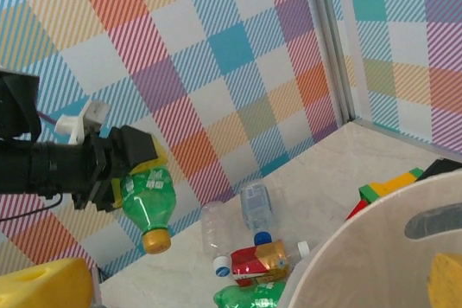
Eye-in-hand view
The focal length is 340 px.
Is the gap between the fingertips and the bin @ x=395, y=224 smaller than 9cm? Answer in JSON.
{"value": false}
